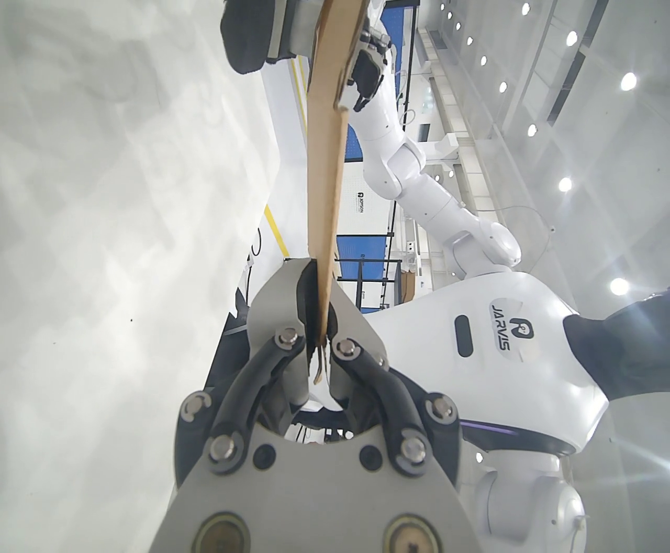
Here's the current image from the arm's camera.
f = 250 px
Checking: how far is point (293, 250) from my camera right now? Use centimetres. The depth is 264.5 cm.
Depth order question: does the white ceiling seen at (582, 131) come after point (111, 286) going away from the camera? yep
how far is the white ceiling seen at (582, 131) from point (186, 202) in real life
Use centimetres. About 487.3 cm apart.
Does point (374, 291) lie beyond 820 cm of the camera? nope
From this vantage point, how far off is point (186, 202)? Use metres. Around 0.331 m.
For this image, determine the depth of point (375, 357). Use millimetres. Approximately 87 mm.
